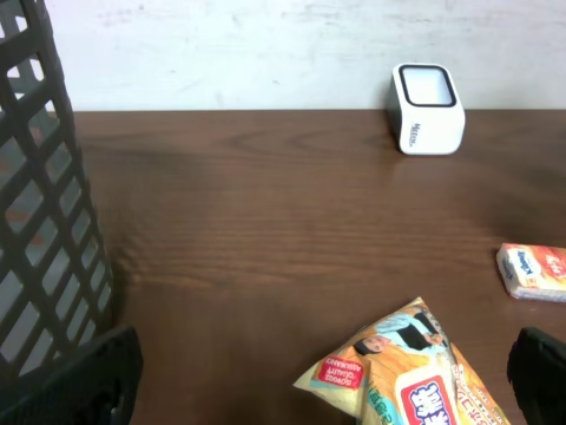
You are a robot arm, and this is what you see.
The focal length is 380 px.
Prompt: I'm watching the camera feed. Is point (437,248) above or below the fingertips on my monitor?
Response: Above.

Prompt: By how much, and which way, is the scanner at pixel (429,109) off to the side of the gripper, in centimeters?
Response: 13.5 right

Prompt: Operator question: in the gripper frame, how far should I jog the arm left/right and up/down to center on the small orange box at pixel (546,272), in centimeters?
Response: 20.6 right, then 13.1 down

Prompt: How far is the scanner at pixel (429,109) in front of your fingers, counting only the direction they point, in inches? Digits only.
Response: 16.7

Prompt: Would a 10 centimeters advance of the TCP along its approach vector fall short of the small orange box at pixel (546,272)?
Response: Yes.

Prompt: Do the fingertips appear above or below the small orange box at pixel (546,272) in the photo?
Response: Below.

